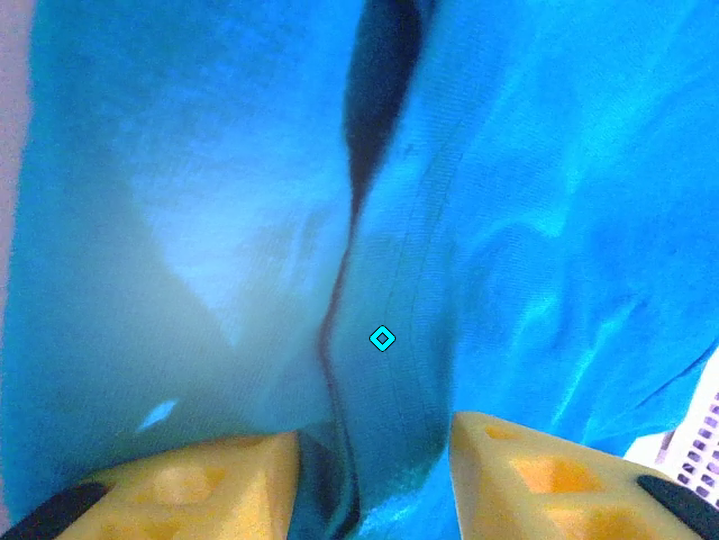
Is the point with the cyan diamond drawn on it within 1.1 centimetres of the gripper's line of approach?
no
